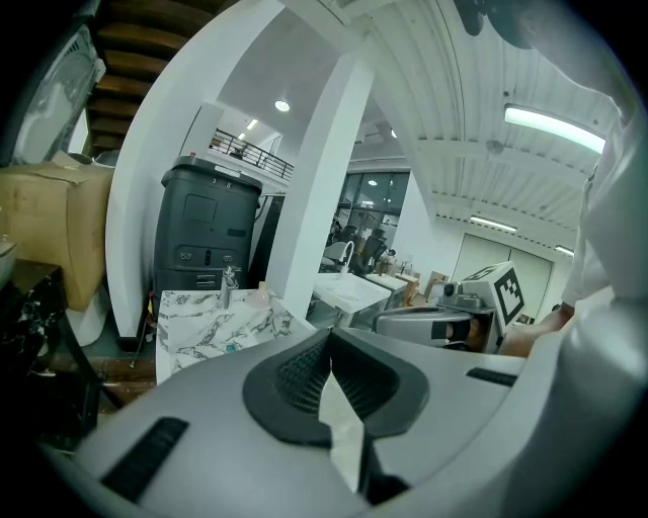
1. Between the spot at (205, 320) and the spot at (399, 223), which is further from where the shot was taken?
spot at (399, 223)
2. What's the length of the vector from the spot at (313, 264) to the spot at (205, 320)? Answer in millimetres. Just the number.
602
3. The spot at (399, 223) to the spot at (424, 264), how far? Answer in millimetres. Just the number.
1807
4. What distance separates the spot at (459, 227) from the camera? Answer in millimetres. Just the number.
4341
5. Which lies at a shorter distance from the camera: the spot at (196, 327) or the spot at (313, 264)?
spot at (196, 327)
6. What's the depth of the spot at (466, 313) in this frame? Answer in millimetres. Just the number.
129
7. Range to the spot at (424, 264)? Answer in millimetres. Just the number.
4904
